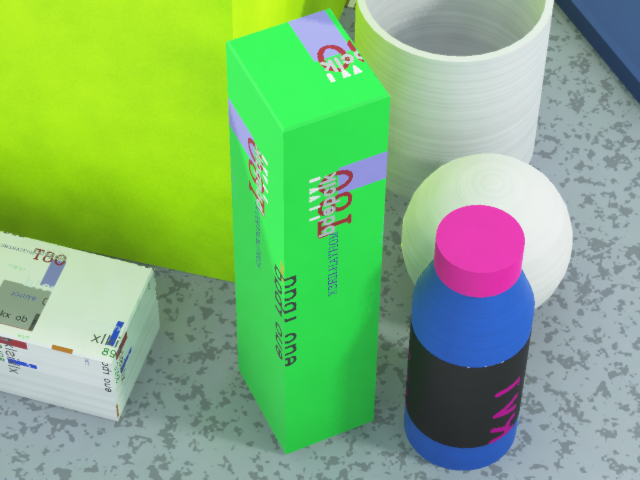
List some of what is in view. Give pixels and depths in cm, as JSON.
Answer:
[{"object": "box", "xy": [307, 224], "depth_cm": 64.4}]

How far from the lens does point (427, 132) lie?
789 millimetres

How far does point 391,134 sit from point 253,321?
0.398 feet

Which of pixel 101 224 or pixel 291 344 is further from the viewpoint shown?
pixel 101 224

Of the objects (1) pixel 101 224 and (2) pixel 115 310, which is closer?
(2) pixel 115 310

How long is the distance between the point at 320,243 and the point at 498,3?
21.1 centimetres

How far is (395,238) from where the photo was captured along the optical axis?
31.86 inches

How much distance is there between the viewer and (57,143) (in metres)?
0.756

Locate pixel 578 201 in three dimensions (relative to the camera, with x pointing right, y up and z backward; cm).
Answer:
(10.7, 1.6, -82.3)

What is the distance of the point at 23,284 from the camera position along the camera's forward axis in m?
0.744

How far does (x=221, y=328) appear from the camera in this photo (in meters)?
0.779

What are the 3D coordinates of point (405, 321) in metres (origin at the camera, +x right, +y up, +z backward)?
(0.034, -0.032, -0.782)

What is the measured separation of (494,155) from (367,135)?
5.66 inches

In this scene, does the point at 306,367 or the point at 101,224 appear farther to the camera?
the point at 101,224

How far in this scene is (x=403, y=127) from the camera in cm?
79.3

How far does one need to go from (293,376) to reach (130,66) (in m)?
0.125

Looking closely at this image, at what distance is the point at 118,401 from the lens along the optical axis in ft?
2.439

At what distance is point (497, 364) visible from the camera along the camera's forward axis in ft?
2.260
